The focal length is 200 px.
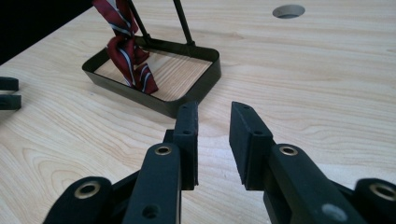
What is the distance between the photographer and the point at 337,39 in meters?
0.260

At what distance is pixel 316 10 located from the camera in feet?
1.034

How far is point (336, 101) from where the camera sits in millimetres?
200

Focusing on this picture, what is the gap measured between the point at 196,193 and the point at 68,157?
16.0 centimetres

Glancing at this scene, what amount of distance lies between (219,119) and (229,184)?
7.0cm

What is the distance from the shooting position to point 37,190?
212mm

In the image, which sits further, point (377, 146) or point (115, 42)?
point (115, 42)

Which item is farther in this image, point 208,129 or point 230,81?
point 230,81

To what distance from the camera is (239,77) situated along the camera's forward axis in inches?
9.99

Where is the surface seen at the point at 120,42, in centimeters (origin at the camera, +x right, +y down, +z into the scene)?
(-8.4, -7.6, 22.2)

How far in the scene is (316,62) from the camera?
0.794 feet

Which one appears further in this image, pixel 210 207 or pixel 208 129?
pixel 208 129

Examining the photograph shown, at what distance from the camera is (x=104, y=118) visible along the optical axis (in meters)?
0.262

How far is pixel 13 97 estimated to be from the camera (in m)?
0.308

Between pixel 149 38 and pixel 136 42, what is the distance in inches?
1.51

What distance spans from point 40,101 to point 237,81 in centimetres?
31.0

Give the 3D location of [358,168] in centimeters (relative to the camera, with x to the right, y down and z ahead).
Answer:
(12.6, 4.4, 15.8)
